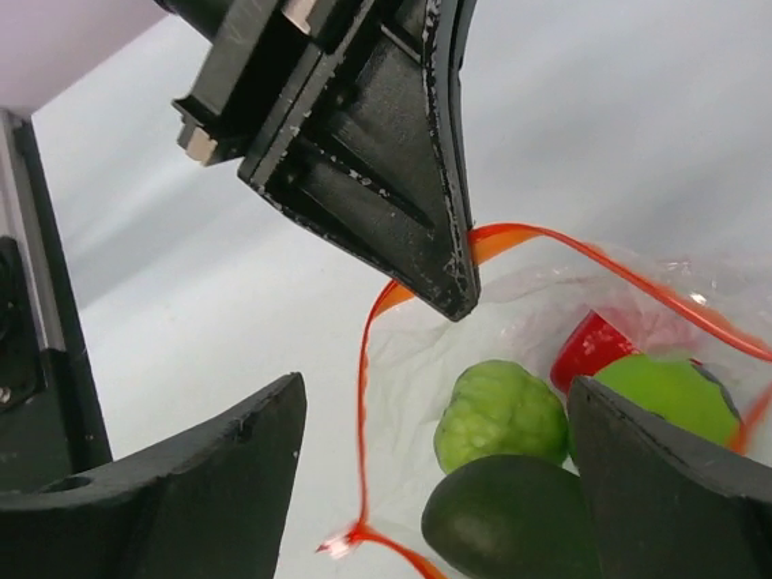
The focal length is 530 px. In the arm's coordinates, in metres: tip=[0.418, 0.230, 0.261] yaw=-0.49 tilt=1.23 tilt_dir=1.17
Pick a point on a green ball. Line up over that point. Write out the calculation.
Green ball: pixel (673, 390)
Going straight down, the gripper lands at: (505, 440)
Gap right in the image ≈ 0.083 m
Gap up in the image ≈ 0.023 m
Image right, in the arm's axes = (cos(yaw), sin(yaw)) = (cos(-0.49), sin(-0.49)) = (0.882, -0.471)
Image up, in the arm's axes = (-sin(yaw), cos(yaw)) = (0.471, 0.882)
Move = gap right × image right + gap up × image up = 0.083 × (0.882, -0.471) + 0.023 × (0.471, 0.882) = (0.084, -0.019) m
New position = tip + move = (0.418, 0.230) + (0.084, -0.019) = (0.502, 0.211) m
Distance to move = √(0.084² + (-0.019)²) = 0.086 m
Already lined up (within 0.02 m)? 0.086 ≥ 0.02, so no
